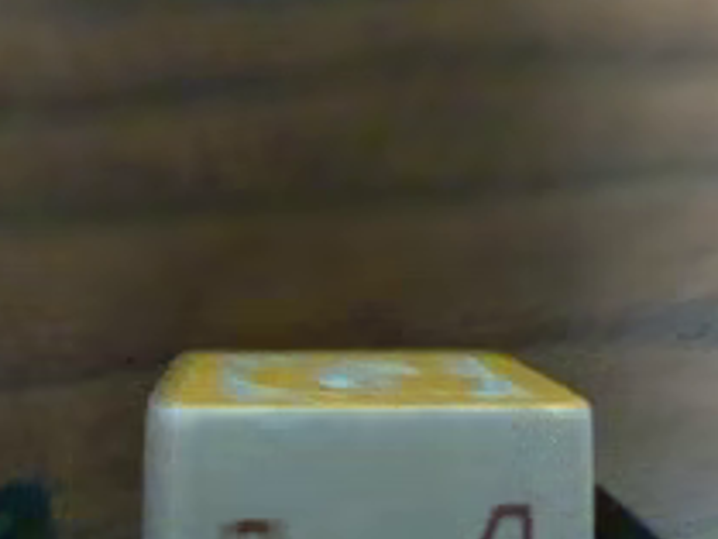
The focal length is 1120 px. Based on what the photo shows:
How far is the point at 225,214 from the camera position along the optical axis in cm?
10.4

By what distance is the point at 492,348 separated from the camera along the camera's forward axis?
0.352ft

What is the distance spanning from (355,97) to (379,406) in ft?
0.130

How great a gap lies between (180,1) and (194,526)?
0.170 ft

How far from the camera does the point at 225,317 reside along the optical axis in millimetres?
105

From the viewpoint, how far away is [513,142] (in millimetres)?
107

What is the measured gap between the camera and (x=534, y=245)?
0.107 metres

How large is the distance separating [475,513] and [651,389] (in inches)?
1.56

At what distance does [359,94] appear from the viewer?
105mm

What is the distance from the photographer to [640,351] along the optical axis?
10.9 centimetres

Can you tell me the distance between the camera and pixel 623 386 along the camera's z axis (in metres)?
0.109

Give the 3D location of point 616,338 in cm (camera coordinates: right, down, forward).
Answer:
(2.4, 0.6, 10.9)

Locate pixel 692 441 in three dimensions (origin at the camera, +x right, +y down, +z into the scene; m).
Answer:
(0.031, 0.016, 0.110)

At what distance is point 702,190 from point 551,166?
0.015 m

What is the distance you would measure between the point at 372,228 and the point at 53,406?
3.4cm

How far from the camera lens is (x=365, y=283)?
0.106 meters

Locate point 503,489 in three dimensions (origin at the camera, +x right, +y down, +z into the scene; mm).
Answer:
(9, 14, 75)
